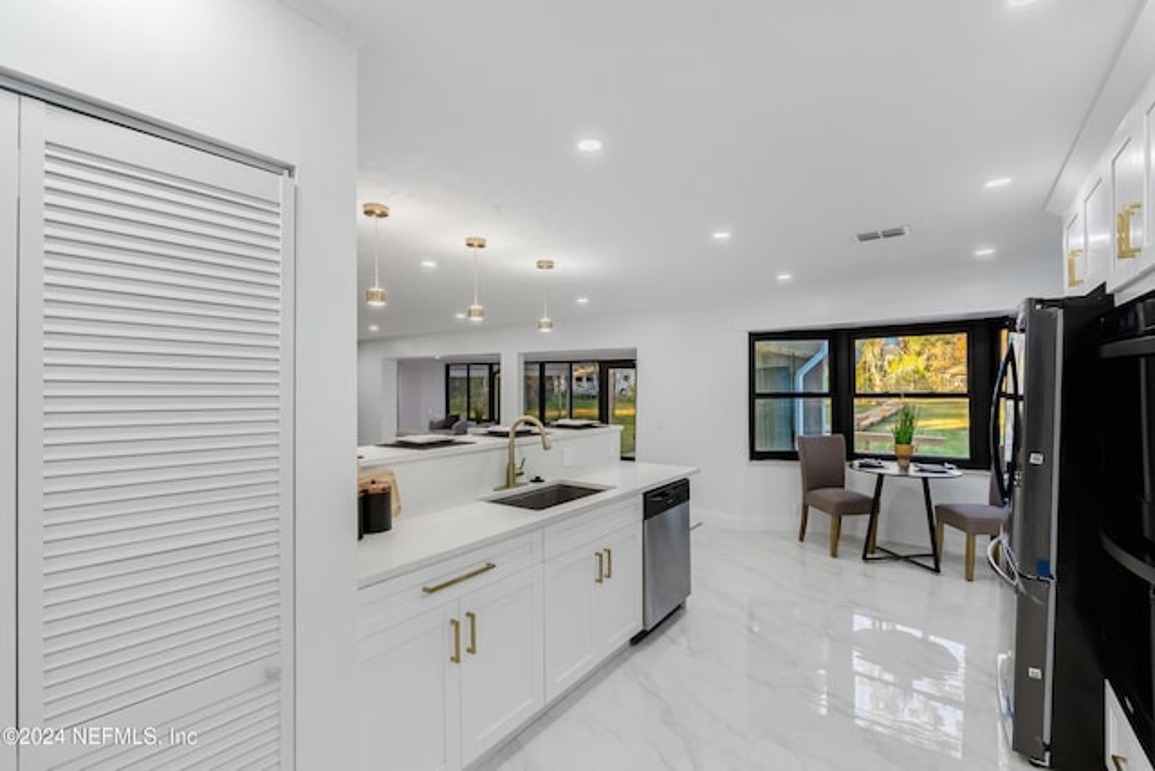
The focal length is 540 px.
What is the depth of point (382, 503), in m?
2.09
